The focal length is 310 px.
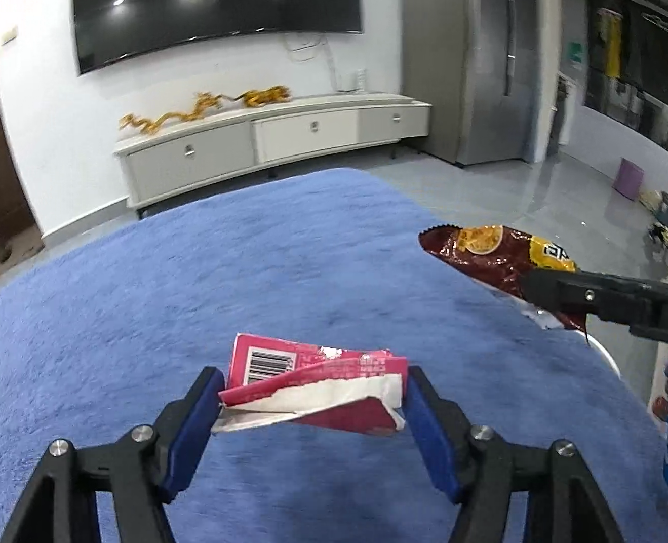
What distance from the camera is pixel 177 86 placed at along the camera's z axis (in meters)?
1.21

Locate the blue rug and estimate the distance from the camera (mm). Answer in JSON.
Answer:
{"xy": [164, 312], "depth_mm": 226}

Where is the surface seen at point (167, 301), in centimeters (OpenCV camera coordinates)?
(-14.1, 2.4, 23.5)

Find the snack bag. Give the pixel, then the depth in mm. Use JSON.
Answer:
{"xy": [495, 256], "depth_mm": 153}

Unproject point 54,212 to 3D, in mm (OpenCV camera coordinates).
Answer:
(-1473, -346, 1130)

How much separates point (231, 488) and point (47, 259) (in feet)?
5.74

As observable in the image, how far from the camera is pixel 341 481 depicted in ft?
0.44

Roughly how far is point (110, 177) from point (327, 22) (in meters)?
1.47

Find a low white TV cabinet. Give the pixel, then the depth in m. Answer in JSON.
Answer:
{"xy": [276, 144], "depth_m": 1.436}

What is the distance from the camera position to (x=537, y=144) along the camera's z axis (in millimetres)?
2083

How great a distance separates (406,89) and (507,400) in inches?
88.66

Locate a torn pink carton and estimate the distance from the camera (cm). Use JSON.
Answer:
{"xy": [317, 388], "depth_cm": 10.4}

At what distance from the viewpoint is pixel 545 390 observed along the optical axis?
167mm

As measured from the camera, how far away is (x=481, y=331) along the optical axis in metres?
0.21

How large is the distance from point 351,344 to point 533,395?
0.438ft

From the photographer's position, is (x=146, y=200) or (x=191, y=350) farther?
(x=146, y=200)

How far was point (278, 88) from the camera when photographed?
4.622ft

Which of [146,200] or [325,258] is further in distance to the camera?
[146,200]

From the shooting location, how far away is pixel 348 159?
1.84 meters

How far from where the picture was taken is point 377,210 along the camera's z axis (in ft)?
1.13

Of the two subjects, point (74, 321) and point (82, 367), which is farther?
point (74, 321)
